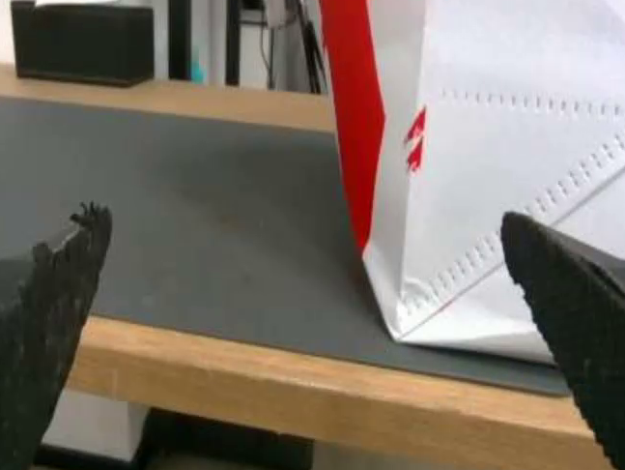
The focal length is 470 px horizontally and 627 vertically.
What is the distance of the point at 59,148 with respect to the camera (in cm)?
48.5

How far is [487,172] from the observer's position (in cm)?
24.3

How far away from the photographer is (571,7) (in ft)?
0.722

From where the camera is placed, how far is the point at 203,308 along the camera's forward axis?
28.4 cm

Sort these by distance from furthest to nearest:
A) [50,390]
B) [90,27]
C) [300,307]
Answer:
[90,27] → [300,307] → [50,390]

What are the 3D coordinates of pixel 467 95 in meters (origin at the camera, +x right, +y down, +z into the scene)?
(0.075, -0.051, 0.236)

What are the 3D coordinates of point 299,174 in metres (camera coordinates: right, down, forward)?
(-0.013, -0.047, 0.486)

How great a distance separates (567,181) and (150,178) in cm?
34.7

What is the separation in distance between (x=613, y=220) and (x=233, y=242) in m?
0.236

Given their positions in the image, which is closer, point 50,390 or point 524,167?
point 50,390

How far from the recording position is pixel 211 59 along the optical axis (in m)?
1.408

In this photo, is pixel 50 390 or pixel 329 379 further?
pixel 329 379

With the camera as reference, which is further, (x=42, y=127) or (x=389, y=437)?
(x=42, y=127)

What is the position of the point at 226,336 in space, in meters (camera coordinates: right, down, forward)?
(-0.049, 0.043, 0.265)

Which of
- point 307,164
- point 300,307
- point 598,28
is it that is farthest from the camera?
point 307,164

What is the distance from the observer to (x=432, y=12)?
0.228 m

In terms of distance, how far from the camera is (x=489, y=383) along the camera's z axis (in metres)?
0.258

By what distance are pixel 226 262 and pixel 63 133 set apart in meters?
0.326

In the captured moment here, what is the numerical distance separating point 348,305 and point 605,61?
0.539ft

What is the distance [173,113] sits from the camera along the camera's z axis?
0.654 metres

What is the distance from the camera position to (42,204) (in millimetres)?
372

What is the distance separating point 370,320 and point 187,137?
1.157 ft

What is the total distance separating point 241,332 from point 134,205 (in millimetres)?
174
